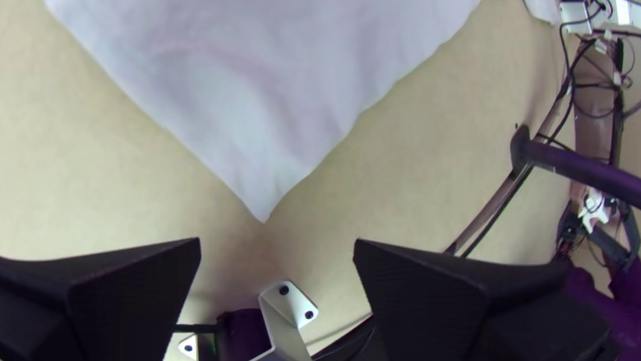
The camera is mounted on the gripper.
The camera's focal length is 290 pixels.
Taking point <330, 24> as the reference, how far behind it is point <412, 215> in depth? A rough figure will do. The gap is 7 centimeters.
distance camera point <463, 59>
A rough figure will do. Roughly 21 centimeters from the viewpoint.
What's nearer the camera in this picture, point <211, 44> or point <279, 89>? Point <211, 44>.
depth check: point <398, 282> vs point <459, 78>, which is farther Point <459, 78> is farther.
how far is point <330, 24> from point <398, 282> in real life
A rough figure will do. Around 16 centimeters.
